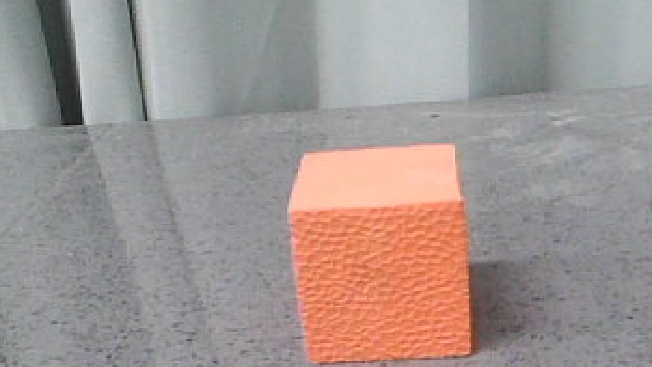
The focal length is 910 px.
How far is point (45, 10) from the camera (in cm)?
64.1
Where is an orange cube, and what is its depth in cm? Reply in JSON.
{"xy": [379, 220], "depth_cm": 30.3}
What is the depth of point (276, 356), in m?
0.335
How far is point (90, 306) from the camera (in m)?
0.382
